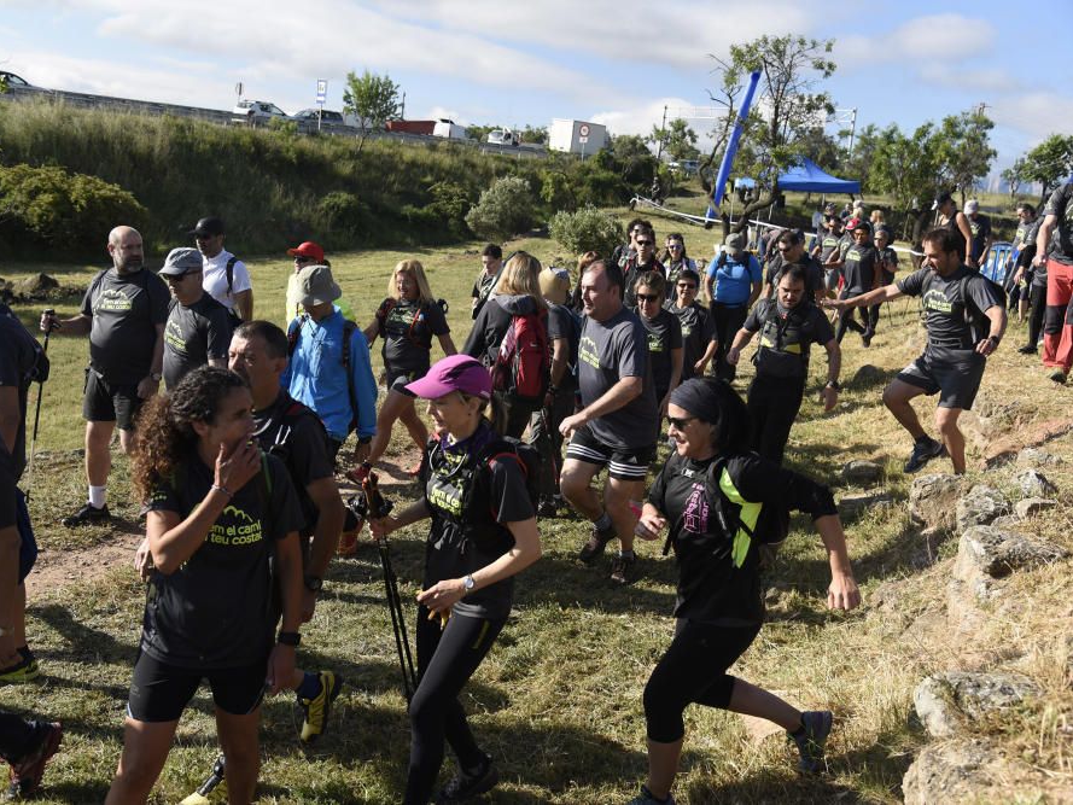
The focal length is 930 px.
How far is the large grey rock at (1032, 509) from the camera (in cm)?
521.5
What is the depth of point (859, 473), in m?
7.934
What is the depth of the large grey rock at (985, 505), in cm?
555.1
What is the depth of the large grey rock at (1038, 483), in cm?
548.8
